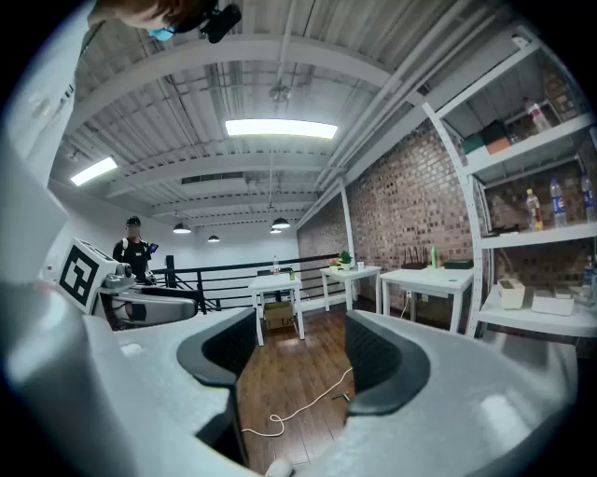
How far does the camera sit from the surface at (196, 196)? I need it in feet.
10.8
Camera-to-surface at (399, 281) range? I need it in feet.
3.6
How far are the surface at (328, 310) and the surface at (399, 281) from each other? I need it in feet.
5.0
